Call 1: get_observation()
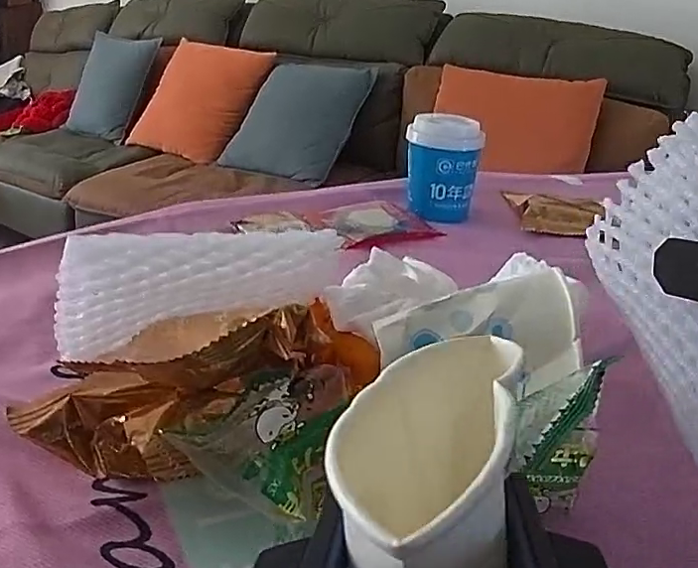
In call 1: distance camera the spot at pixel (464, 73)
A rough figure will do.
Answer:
Approx. 144cm.
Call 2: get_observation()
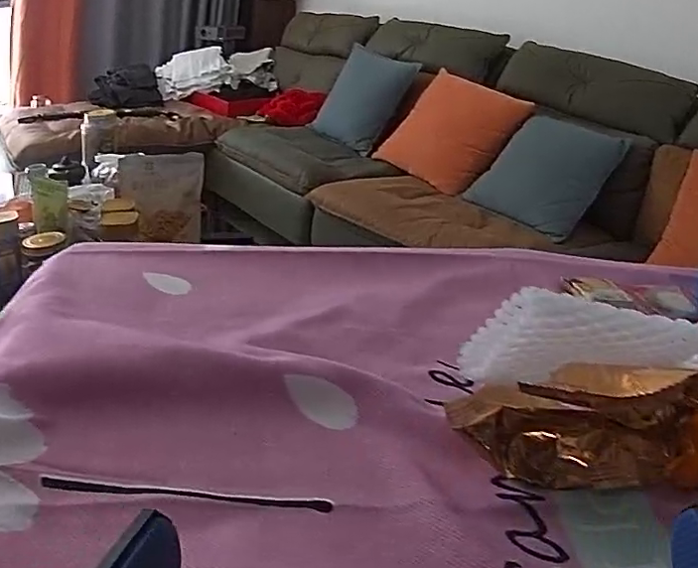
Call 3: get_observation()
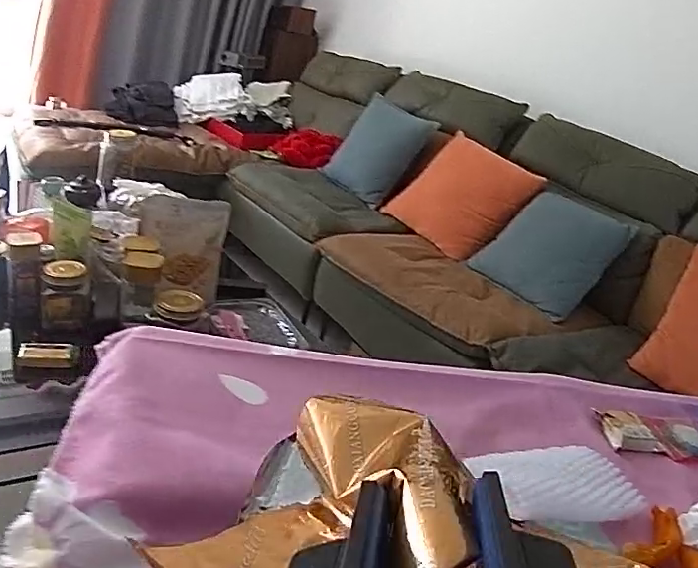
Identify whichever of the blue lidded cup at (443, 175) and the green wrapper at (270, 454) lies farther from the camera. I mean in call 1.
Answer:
The blue lidded cup.
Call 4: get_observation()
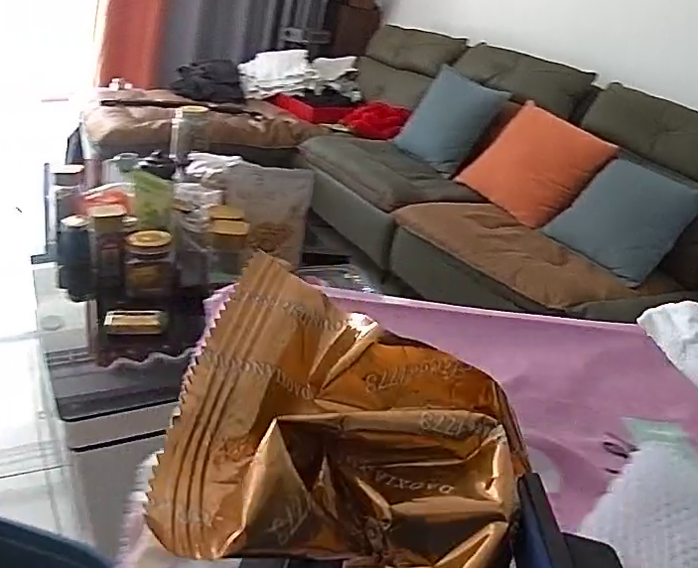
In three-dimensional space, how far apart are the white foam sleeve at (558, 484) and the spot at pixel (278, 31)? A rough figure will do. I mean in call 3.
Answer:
Approx. 360cm.
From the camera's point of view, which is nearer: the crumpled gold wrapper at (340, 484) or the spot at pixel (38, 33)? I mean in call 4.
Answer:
The crumpled gold wrapper at (340, 484).
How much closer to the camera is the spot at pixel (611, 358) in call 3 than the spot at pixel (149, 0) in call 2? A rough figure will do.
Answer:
188cm.
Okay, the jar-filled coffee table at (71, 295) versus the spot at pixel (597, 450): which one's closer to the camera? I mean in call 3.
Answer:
The spot at pixel (597, 450).
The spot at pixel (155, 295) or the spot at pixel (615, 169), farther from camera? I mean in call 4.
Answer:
The spot at pixel (615, 169).
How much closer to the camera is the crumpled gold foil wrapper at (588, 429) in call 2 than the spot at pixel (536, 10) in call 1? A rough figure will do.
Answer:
138cm.
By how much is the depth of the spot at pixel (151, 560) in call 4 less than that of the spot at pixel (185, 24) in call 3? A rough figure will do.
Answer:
319cm.
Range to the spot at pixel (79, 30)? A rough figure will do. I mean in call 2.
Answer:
Approx. 315cm.
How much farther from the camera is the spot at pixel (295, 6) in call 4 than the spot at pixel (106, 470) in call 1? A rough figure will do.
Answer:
343cm.
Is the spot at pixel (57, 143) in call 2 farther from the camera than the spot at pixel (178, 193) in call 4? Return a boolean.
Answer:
True
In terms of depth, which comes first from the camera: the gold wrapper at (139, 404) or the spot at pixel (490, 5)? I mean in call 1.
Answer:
The gold wrapper at (139, 404).
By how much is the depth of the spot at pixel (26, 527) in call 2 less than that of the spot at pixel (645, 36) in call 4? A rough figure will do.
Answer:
182cm.
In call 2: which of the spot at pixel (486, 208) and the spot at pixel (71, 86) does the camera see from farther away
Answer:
The spot at pixel (71, 86).
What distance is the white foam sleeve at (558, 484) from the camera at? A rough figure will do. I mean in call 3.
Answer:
Approx. 35cm.
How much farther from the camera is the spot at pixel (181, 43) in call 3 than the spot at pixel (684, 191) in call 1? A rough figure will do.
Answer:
332cm.
